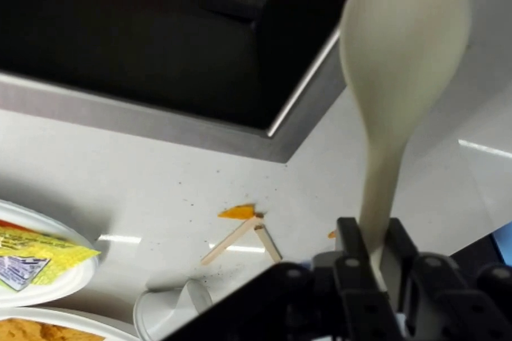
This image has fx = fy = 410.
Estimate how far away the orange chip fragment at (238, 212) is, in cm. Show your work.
Real size ≈ 2.1 cm
Opposite edges: (220, 217), (255, 209)
Size in pixels = √((255 − 220)² + (217 − 209)²) = 36 px
Depth = focal length × real size / size in pixels = 410 × 2.1 / 36 = 23.9 cm
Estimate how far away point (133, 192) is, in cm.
21.3
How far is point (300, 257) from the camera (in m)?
0.313
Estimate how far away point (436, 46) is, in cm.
13.2
